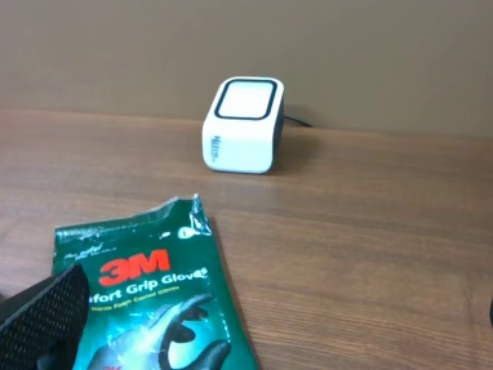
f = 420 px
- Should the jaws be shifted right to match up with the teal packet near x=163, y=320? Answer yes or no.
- no
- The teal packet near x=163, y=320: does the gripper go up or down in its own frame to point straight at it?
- down
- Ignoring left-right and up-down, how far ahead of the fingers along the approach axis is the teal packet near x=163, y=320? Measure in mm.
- 141mm
